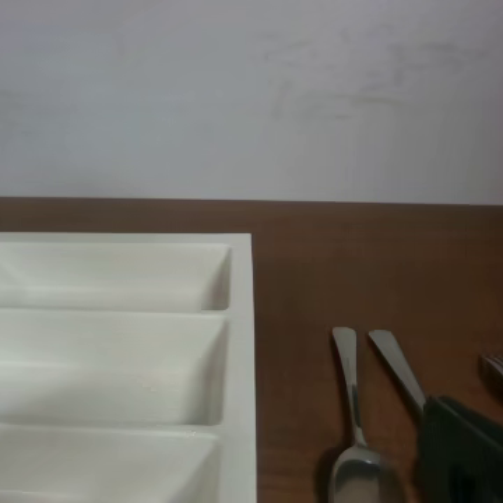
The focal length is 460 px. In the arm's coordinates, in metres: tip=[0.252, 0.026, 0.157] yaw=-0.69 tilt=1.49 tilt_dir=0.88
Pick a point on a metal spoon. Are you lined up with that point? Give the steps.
Metal spoon: pixel (363, 482)
Where the gripper would land, going straight down: below the picture
Offset right in the picture ~ 0.090 m
Offset up in the picture ~ 0.095 m
Picture right, in the arm's axes = (cos(yaw), sin(yaw)) = (cos(-0.69), sin(-0.69)) = (0.771, -0.637)
Picture up, in the arm's axes = (-sin(yaw), cos(yaw)) = (0.637, 0.771)
Move = offset right * picture right + offset up * picture up = 0.090 * (0.771, -0.637) + 0.095 * (0.637, 0.771) = (0.130, 0.016) m
Target = tip + move = (0.252, 0.026) + (0.130, 0.016) = (0.382, 0.042) m
Length of the move = sqrt(0.130**2 + 0.016**2) = 0.131 m
Lined up (within 0.02 m)? 0.131 >= 0.02, so no
